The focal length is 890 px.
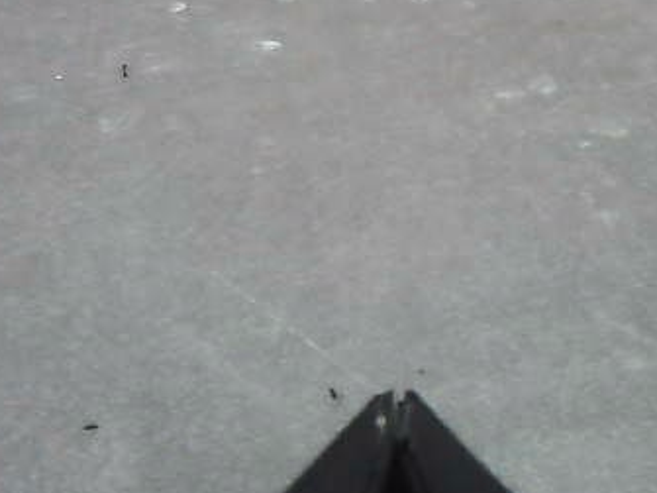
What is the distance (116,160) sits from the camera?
1.296 ft

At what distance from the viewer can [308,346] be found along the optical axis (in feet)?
0.953

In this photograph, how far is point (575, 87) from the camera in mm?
418

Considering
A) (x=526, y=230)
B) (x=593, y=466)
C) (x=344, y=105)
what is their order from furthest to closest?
(x=344, y=105), (x=526, y=230), (x=593, y=466)

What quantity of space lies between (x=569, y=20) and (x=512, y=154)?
0.144 m

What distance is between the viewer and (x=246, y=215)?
13.92 inches

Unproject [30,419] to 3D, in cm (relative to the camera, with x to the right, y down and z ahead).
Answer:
(-8.9, 5.2, 27.7)

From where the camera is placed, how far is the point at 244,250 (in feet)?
1.102

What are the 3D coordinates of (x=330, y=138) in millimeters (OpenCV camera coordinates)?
(1, -48, 397)

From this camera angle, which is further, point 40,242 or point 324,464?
point 40,242

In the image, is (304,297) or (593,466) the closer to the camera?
(593,466)

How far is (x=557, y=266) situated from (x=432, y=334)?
0.189 feet

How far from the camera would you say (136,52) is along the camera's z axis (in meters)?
0.483

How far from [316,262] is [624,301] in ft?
0.359

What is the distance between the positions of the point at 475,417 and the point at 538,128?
173mm

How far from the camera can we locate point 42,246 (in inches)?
13.69

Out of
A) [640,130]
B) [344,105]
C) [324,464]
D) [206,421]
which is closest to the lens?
[324,464]

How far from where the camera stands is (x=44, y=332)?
30.9cm

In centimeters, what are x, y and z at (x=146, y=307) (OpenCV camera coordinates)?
(-6.3, 2.1, 31.4)

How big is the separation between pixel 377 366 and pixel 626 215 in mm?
122

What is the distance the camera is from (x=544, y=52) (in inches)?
17.69

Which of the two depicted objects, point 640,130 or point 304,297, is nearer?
point 304,297

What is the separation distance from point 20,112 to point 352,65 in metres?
0.161
